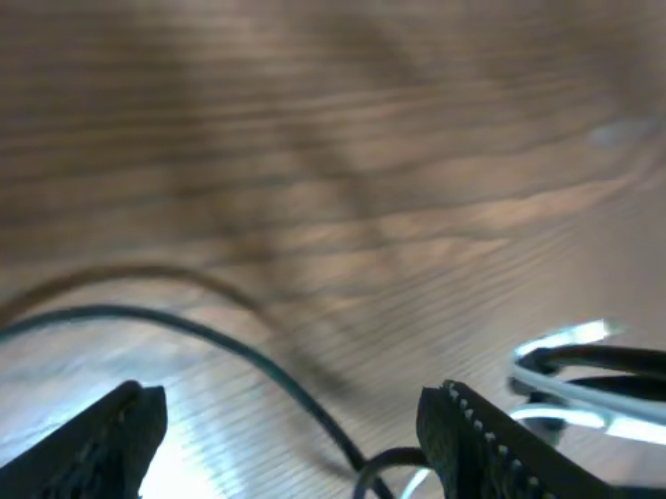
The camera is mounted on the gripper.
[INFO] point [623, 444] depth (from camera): 32.9 centimeters
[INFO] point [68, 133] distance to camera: 13.9 centimeters
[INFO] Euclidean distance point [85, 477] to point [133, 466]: 2.2 centimeters
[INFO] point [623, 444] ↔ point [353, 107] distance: 30.5 centimeters
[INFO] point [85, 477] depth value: 6.5 centimeters
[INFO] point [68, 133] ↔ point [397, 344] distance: 16.1 centimeters
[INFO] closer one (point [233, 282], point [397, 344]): point [233, 282]
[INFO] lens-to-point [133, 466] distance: 8.5 centimeters
